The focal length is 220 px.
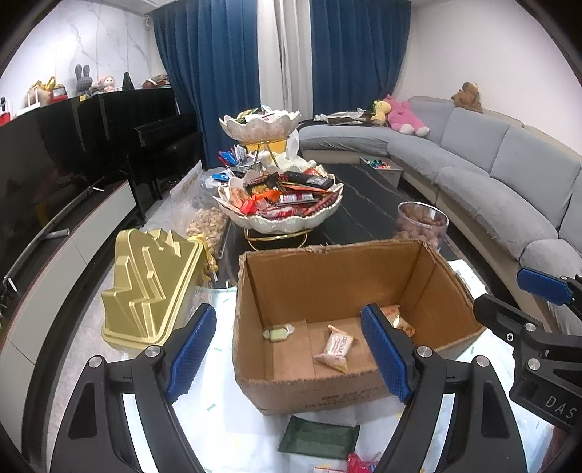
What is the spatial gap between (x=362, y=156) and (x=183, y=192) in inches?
65.47

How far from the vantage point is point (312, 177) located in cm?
50.3

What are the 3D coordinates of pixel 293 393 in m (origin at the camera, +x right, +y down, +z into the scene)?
(0.004, 0.116, 0.151)

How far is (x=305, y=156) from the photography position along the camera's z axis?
175.9 centimetres

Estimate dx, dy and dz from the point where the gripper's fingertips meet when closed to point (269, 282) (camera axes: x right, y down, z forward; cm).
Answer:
(-2.3, 0.9, 14.2)

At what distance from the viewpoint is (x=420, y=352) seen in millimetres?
68

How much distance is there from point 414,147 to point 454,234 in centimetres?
68.4

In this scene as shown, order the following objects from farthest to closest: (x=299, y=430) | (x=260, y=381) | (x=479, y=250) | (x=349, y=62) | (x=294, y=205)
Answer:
(x=349, y=62) → (x=479, y=250) → (x=294, y=205) → (x=299, y=430) → (x=260, y=381)

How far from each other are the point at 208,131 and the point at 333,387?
259.1 centimetres

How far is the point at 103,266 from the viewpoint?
103.0cm

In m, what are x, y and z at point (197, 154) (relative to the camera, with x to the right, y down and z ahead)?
(-0.961, -0.978, 2.087)

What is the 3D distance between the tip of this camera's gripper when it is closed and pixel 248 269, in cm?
13.4

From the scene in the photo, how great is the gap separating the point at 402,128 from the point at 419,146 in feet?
1.73

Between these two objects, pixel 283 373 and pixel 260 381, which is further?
pixel 283 373

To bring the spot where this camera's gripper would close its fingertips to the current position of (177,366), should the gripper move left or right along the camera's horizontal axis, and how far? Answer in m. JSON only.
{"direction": "left", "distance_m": 0.041}

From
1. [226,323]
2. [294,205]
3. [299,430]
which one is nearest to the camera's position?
[299,430]

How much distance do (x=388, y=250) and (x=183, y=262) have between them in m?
0.28

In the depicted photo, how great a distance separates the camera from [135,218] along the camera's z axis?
1363 mm

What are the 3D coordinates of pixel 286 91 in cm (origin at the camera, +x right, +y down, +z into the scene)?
(-2.3, -166.0, 197.6)

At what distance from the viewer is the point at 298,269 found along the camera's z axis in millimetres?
263

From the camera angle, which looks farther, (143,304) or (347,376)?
(143,304)

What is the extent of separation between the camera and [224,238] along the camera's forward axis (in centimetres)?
54.2

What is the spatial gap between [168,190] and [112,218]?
97.5 cm

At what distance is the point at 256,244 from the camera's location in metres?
0.51

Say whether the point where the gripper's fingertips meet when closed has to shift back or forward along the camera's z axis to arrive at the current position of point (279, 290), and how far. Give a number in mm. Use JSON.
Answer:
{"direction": "forward", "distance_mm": 151}

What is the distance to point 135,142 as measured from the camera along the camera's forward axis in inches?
44.53
